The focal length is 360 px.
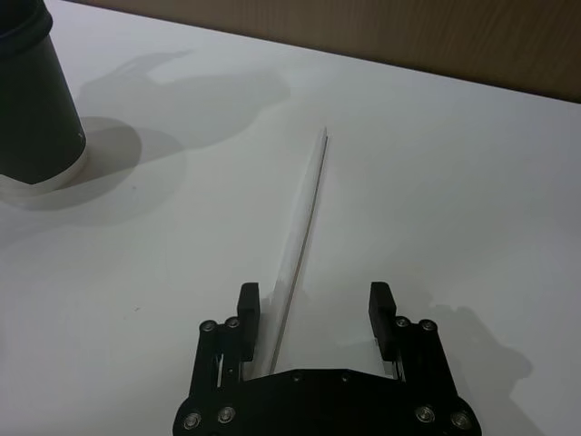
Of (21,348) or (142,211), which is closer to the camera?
(21,348)

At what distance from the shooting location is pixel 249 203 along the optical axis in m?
0.226

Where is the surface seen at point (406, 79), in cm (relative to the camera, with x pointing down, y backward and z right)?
(-12.7, -32.6, 10.5)

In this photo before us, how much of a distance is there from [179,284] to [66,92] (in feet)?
0.420

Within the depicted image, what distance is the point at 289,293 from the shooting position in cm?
18.8

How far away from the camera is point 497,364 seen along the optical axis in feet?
0.556

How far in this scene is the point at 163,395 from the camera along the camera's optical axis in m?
0.155

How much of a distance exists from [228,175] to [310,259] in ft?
0.274

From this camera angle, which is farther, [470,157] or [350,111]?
[350,111]

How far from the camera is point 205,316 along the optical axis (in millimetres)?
179

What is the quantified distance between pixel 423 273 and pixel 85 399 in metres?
0.176

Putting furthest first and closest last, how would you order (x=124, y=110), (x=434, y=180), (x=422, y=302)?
(x=124, y=110)
(x=434, y=180)
(x=422, y=302)

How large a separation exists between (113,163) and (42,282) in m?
0.092

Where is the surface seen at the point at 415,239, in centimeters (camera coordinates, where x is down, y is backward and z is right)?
(1.3, -21.4, 7.4)

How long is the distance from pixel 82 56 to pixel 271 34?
183 millimetres

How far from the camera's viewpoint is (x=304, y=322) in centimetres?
17.9

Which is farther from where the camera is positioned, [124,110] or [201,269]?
[124,110]

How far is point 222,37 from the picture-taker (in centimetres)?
36.7

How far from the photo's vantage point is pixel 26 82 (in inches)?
6.73

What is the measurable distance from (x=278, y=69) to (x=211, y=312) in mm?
240

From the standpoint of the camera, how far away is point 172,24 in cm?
38.3

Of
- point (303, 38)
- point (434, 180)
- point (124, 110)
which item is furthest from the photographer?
point (303, 38)

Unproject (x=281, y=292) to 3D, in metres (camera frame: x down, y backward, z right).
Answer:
(0.039, -0.187, -0.005)
